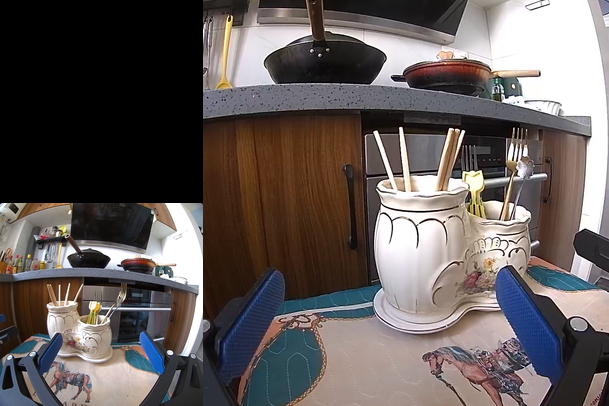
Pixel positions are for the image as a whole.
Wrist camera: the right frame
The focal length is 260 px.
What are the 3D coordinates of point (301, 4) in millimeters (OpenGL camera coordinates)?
(-374, 736, -714)

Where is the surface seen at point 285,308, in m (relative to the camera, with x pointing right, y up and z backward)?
(-0.140, -0.127, -0.271)

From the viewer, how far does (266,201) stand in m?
0.38

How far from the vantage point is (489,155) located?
62.4 centimetres

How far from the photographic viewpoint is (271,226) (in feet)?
1.29

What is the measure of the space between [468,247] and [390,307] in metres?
0.10

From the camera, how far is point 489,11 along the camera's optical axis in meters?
1.22

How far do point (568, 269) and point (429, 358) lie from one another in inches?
46.12

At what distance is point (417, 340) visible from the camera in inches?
9.44

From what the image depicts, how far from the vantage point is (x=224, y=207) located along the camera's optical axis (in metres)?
0.35

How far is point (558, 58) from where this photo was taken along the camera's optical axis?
0.96 meters

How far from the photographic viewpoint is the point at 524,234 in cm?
25.3

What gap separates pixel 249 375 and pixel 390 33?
1.22 m

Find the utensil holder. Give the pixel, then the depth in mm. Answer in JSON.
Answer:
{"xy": [447, 247], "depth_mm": 215}

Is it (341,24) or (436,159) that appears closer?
(436,159)

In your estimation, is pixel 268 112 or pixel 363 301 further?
pixel 268 112

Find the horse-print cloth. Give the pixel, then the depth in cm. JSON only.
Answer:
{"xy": [383, 384], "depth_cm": 18.4}

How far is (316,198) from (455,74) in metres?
0.61

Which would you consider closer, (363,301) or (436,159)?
(363,301)
